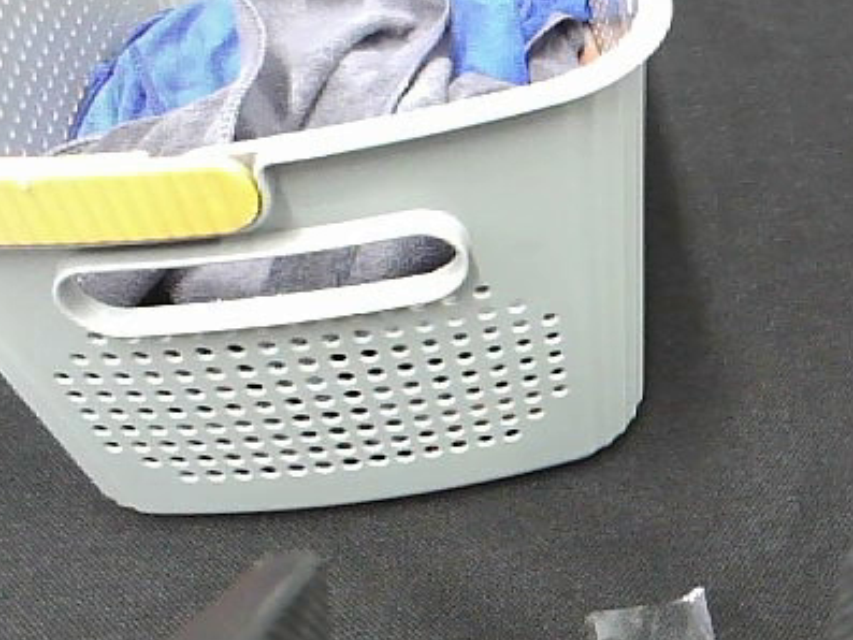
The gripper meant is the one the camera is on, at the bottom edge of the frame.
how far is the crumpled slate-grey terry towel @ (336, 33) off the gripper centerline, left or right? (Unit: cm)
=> left by 10.1 centimetres
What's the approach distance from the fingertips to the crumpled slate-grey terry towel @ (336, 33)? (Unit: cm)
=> 38.2 centimetres
